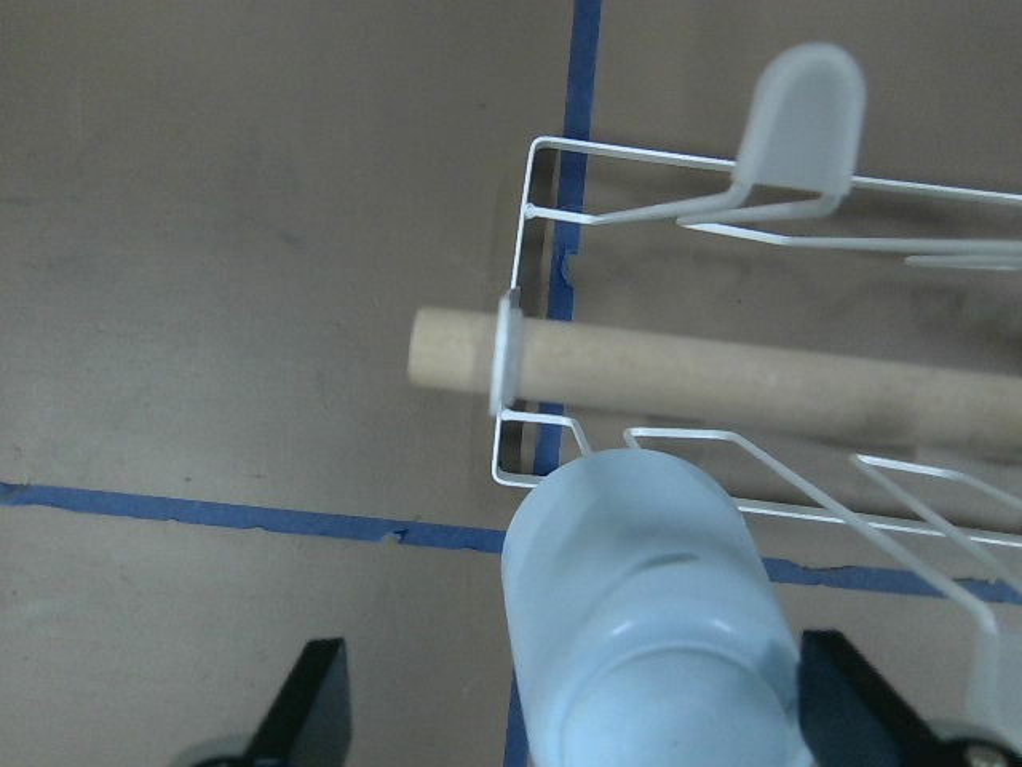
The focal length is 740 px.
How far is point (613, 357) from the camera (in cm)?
11.9
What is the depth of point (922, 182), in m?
0.28
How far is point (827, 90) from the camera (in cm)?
12.9
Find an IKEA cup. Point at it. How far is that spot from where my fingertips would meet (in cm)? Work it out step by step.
Where the fingertips would meet: pixel (568, 651), depth ~ 16.0 cm
IKEA cup: pixel (639, 608), depth ~ 14.7 cm
Forward = object depth - fingertip depth = 14.7 - 16.0 = -1.3 cm
Right of the fingertips ~ 1.3 cm
Down from the fingertips ~ -1.3 cm
Total distance = sqrt(forward**2 + right**2 + down**2) = sqrt((-1.3)**2 + 1.3**2 + (-1.3)**2) = 2.3 cm
